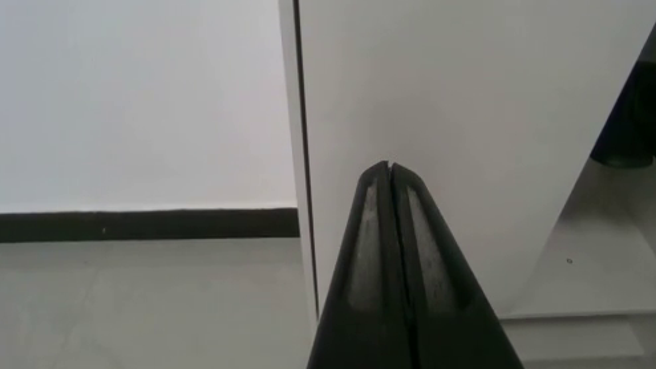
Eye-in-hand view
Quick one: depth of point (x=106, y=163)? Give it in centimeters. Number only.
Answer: 65.6
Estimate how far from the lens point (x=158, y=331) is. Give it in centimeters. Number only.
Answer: 63.1
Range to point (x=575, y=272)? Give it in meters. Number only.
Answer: 0.532
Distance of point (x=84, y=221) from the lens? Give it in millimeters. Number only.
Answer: 722
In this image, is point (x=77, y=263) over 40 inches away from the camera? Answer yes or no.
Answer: no
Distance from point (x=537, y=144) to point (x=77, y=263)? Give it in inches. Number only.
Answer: 27.8
